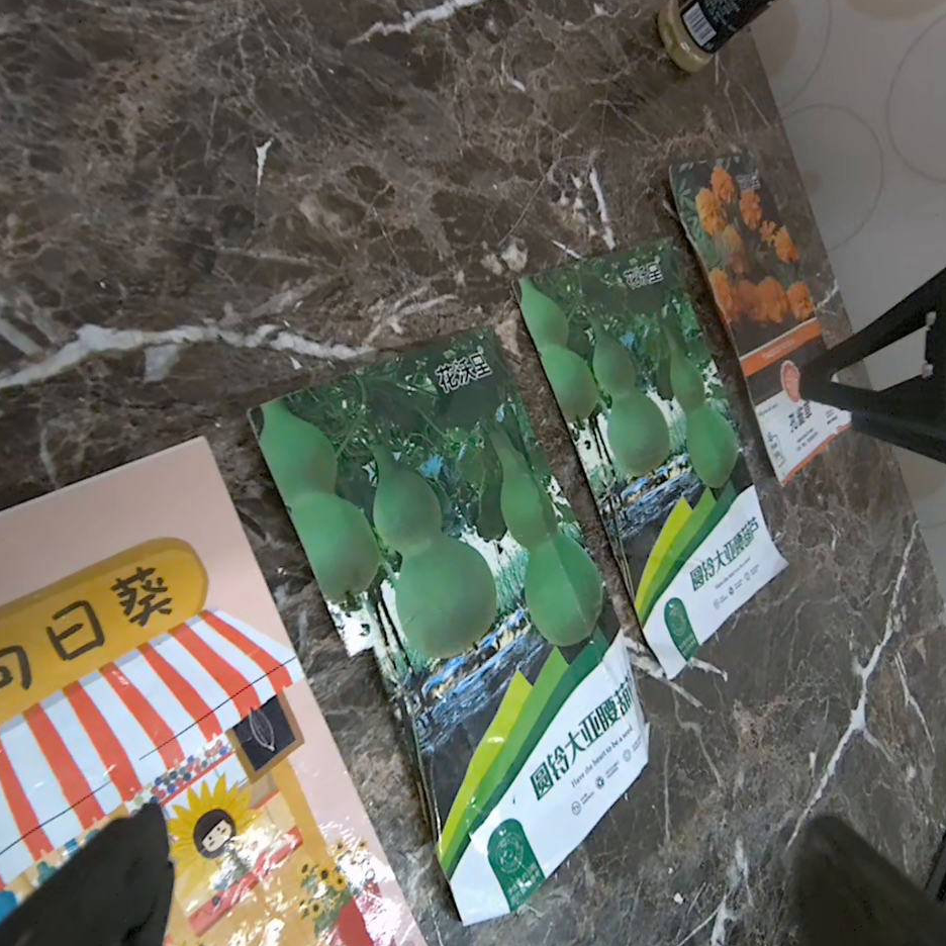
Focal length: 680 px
Judging from the image, the green packet @ (458, 578) is about 174 millimetres long.
